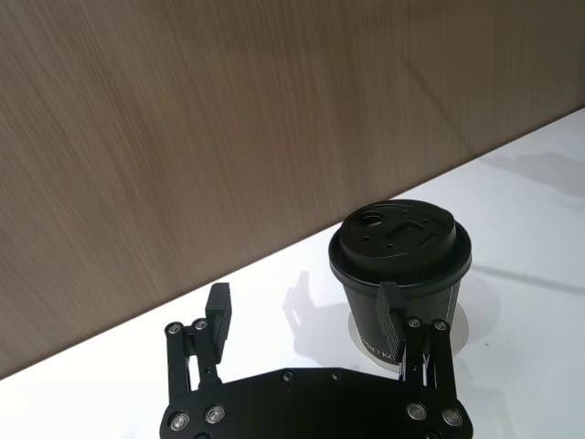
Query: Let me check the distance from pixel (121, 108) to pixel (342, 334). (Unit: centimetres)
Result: 26.5
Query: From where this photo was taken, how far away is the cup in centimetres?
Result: 20.2
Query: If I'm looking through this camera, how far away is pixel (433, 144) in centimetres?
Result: 47.6
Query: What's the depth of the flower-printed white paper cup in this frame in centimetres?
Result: Not found.
